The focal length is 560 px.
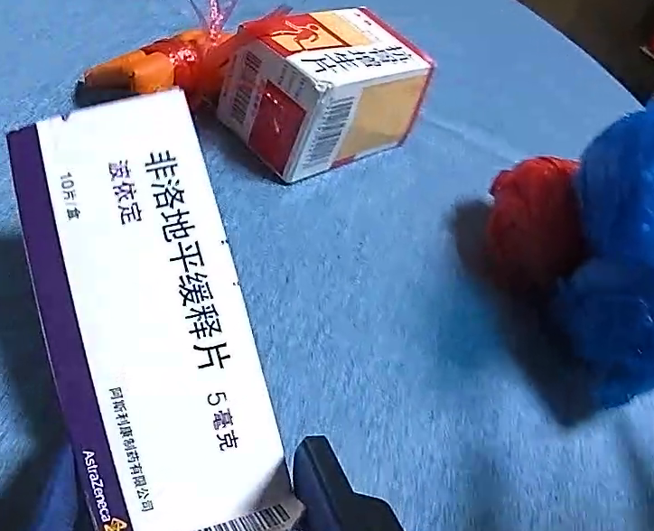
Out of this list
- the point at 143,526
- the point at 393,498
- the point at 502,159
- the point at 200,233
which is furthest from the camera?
the point at 502,159

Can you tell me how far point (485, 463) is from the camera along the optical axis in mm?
168

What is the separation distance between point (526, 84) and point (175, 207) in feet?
1.149

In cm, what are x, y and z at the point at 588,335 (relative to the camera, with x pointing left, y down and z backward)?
(-10.3, 2.4, -19.7)

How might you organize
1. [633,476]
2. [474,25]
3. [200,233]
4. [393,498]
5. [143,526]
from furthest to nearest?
[474,25] → [633,476] → [393,498] → [200,233] → [143,526]

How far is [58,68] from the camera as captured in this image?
209 mm

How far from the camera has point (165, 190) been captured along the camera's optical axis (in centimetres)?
12.5

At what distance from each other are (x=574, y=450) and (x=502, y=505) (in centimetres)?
4.7

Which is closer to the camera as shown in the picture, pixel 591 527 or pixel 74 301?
pixel 74 301

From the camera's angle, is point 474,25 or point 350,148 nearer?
point 350,148

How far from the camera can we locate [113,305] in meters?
0.115

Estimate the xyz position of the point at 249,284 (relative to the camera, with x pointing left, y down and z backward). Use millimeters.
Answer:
(24, 6, -174)

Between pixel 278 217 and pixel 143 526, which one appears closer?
pixel 143 526

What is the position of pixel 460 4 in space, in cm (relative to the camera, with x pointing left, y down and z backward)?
(-13.7, -23.9, -47.0)

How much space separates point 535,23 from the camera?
54.9 cm

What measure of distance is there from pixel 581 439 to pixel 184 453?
0.156m

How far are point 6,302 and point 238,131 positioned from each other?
117 millimetres

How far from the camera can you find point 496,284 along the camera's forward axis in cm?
22.4

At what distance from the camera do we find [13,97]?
0.617 ft

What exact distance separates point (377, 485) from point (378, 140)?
0.146m

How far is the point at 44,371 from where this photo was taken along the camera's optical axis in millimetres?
129

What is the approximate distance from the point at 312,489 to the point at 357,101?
0.146 metres

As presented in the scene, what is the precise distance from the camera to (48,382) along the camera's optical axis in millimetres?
128
